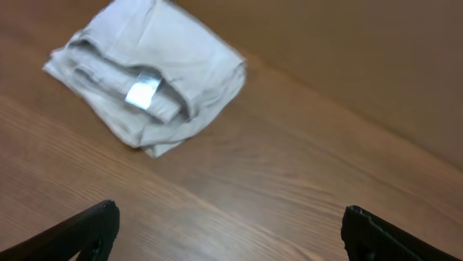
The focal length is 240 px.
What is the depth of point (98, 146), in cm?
37.0
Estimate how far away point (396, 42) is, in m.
0.444
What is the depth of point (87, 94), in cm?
39.1
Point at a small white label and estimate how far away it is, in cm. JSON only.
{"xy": [142, 90], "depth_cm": 38.5}
